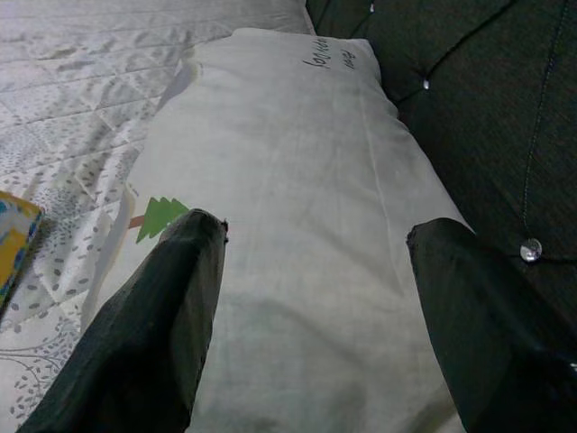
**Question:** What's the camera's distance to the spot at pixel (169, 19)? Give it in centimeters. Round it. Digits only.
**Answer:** 91

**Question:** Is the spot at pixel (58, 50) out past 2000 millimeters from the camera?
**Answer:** nope

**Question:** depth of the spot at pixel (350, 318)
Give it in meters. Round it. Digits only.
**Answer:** 0.22

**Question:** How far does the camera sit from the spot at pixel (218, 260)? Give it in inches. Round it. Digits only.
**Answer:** 4

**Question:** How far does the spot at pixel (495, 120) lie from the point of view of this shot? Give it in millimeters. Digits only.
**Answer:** 326

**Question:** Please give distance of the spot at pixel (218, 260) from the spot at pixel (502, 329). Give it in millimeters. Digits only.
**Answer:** 64

